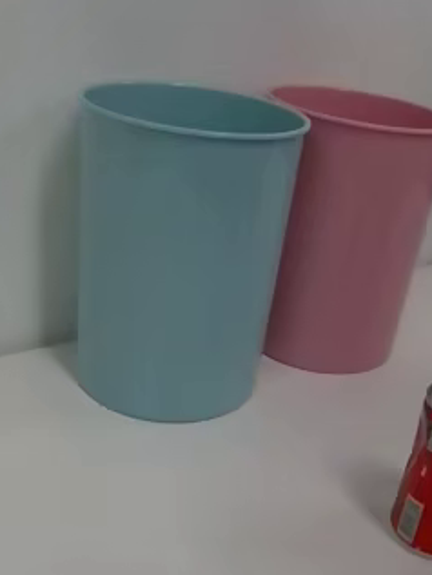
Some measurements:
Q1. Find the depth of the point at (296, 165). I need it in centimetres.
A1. 52.0

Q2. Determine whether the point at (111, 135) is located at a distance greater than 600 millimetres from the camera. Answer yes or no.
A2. no

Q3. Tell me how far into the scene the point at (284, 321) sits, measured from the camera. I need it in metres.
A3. 0.622

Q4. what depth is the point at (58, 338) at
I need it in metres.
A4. 0.623

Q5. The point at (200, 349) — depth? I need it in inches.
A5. 19.9

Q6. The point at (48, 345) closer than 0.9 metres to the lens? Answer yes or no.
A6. yes

